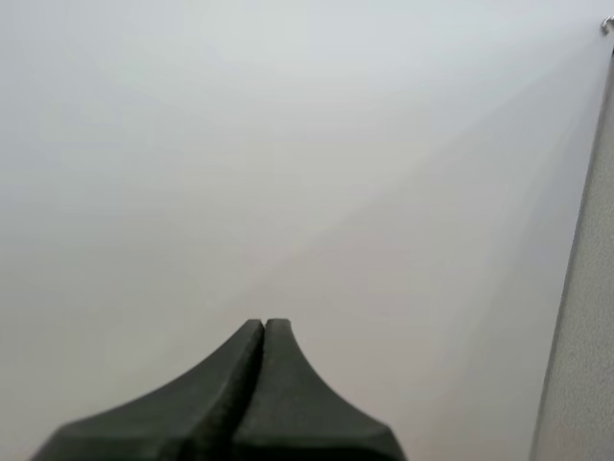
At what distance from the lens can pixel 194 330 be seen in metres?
0.420

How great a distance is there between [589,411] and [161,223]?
55.4cm

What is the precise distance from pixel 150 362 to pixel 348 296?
0.240m

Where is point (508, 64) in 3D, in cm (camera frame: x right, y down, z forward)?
(21.4, -18.2, 39.6)

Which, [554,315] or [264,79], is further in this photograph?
[554,315]

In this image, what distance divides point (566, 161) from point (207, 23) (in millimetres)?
424

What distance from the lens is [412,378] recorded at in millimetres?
477

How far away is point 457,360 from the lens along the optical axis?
48.0cm

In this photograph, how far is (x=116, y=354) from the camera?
415 millimetres

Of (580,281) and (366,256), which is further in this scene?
(580,281)

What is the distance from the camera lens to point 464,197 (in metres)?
0.427

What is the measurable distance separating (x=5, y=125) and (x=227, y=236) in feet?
0.754

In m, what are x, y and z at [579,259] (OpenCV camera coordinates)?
(0.336, 0.032, 0.457)

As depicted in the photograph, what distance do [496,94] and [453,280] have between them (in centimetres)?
21.7

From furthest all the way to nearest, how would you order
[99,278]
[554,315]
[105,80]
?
[554,315], [99,278], [105,80]

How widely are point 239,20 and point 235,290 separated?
0.898ft

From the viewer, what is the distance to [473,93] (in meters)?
0.398

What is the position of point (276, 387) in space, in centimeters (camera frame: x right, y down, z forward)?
(-0.6, 3.0, 7.3)

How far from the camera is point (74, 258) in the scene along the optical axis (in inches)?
15.09

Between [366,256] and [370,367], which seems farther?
[370,367]

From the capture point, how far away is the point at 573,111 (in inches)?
16.56

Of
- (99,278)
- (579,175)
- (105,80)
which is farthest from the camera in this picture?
(579,175)

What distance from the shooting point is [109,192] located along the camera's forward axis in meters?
0.372
